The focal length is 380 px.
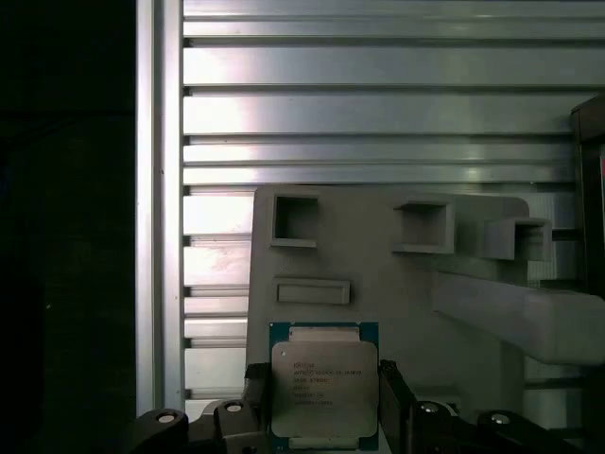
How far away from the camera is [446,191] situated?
0.987 feet

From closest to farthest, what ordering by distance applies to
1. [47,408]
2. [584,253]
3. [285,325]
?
[285,325], [584,253], [47,408]

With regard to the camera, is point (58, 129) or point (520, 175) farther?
point (58, 129)

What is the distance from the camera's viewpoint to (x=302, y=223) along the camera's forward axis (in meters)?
0.29

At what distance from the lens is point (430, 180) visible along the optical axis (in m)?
0.30

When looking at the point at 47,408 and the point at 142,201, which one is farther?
the point at 47,408

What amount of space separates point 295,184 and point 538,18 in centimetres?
24.5

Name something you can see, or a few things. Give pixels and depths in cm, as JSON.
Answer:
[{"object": "cpu", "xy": [324, 379], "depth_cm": 14.8}]

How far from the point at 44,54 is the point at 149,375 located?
121.8cm

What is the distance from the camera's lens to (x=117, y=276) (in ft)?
3.63

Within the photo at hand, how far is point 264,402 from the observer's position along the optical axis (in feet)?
0.42

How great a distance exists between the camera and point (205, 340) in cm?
29.4

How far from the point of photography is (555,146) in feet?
1.00

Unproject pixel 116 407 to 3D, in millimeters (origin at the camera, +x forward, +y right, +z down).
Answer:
(1092, -540, 518)

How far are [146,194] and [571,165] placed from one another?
13.58 inches

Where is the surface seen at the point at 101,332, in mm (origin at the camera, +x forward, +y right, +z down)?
(1099, -588, 300)

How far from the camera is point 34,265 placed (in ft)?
3.62

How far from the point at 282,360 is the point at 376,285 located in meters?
0.16
